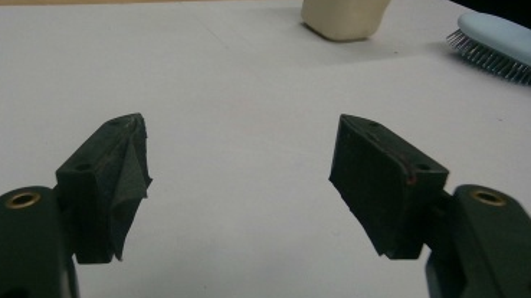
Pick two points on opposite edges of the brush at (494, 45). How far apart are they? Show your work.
Physical size ≈ 6.1 cm
Endpoints: (485, 69), (505, 21)
Size in pixels = √((505 - 485)² + (69 - 21)²) = 52 px
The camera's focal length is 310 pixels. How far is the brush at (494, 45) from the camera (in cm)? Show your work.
Depth = focal length × physical size / size in pixels = 310 × 6.1 / 52 = 36.4 cm
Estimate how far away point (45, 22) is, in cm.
33.5
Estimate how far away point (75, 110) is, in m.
0.227
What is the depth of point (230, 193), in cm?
18.5
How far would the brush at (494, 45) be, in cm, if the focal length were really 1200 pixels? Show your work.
Depth = focal length × physical size / size in pixels = 1200 × 6.1 / 52 = 140.8 cm
